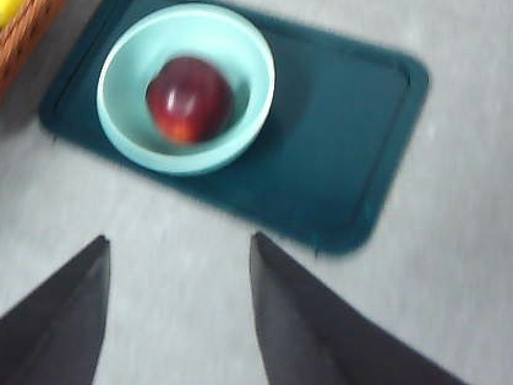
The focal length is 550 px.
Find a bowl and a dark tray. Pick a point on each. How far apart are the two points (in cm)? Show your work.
Bowl: at (209, 32), depth: about 39.8 cm
Dark tray: at (312, 177), depth: about 38.2 cm
Difference in the image plane: about 12.4 cm
Depth difference = 39.8 - 38.2 = 1.6 cm
Straight-line distance = sqrt(difference in the image plane^2 + depth difference^2) = sqrt(12.4^2 + 1.6^2) = 12.5 cm
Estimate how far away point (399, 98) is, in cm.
39.2
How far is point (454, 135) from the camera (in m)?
0.379
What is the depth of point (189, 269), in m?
0.377
